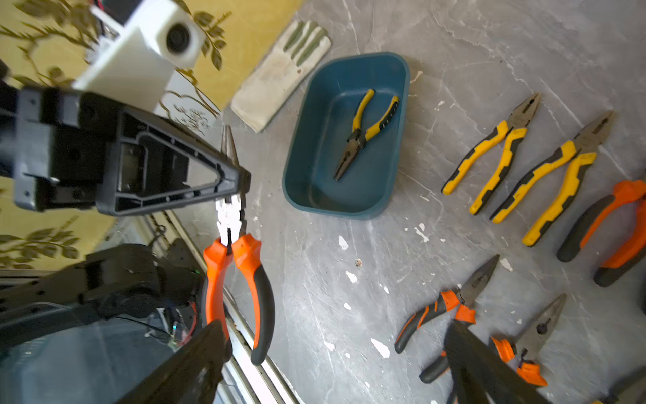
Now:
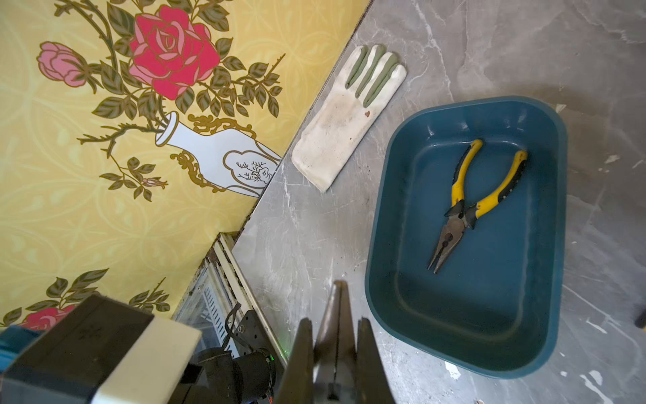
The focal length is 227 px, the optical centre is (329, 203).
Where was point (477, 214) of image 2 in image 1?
[366, 137]
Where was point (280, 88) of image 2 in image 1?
[224, 43]
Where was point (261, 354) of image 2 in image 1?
[187, 268]
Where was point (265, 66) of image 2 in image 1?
[211, 17]
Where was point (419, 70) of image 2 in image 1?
[340, 43]
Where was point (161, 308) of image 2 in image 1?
[67, 253]
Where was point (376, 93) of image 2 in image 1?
[307, 55]
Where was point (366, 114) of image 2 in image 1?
[298, 71]
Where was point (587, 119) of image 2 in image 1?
[432, 80]
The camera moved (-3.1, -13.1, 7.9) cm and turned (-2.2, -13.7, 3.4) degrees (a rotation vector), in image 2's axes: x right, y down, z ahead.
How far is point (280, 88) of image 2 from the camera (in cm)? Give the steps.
In image 1: (224, 43)
Lens distortion: small, but non-square pixels can throw off triangulation
Estimated depth ≈ 48.1 cm
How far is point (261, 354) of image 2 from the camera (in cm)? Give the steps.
In image 1: (187, 268)
Lens distortion: small, but non-square pixels can throw off triangulation
Estimated depth ≈ 37.2 cm
